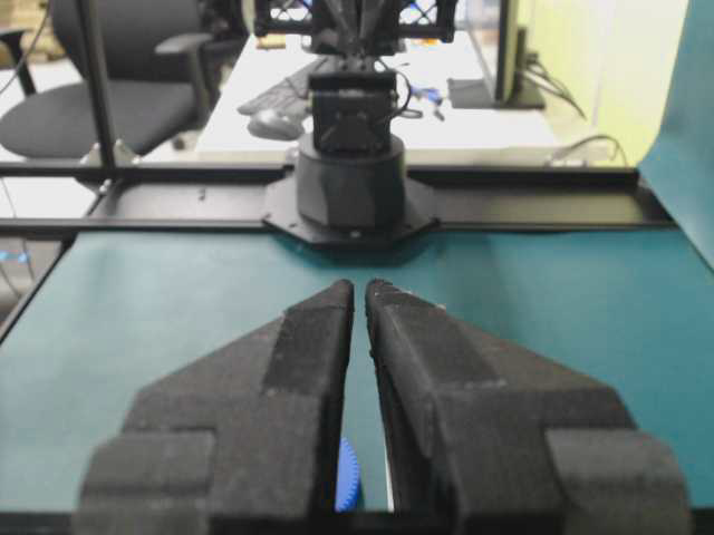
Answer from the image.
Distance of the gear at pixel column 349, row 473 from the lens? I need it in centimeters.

47.8

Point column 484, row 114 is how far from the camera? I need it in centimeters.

125.3

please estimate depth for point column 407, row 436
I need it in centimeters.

12.4

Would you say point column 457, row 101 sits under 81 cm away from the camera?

No.

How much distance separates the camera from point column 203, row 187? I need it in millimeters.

930

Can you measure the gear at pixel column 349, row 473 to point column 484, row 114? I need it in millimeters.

908

